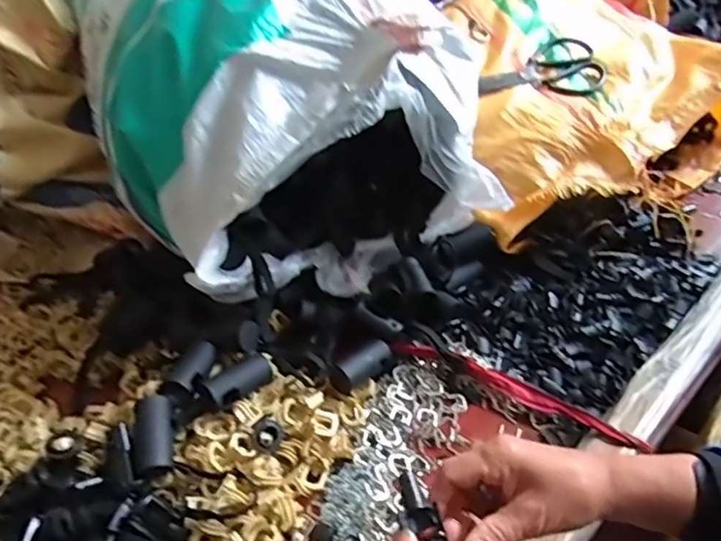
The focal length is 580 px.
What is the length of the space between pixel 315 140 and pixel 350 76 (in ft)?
0.241

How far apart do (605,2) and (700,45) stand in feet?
0.539

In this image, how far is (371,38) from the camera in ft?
1.659

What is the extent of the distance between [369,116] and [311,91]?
0.202 feet

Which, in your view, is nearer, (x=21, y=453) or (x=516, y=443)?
(x=516, y=443)

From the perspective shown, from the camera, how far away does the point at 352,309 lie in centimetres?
63.4

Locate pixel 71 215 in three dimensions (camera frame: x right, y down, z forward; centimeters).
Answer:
(-37.2, -7.3, 78.4)

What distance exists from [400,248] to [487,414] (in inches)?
7.78

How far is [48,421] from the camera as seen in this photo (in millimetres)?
605

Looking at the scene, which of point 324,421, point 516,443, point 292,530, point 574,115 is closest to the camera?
point 516,443

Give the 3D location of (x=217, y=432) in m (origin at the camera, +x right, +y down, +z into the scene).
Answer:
(-0.125, 0.142, 0.528)

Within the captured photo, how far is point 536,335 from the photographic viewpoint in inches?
23.54

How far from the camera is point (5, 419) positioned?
0.617 metres

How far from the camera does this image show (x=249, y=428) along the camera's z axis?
1.728 ft

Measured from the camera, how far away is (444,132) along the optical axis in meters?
0.559

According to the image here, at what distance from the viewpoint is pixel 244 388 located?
529mm

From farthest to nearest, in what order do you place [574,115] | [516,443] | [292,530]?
[574,115] > [292,530] > [516,443]

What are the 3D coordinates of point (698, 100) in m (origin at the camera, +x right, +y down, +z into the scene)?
(0.462, -0.232, 0.750)

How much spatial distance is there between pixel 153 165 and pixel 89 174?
304mm

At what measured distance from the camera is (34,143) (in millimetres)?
780

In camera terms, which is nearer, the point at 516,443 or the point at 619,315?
the point at 516,443

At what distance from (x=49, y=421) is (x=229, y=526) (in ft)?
0.793

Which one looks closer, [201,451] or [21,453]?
[201,451]
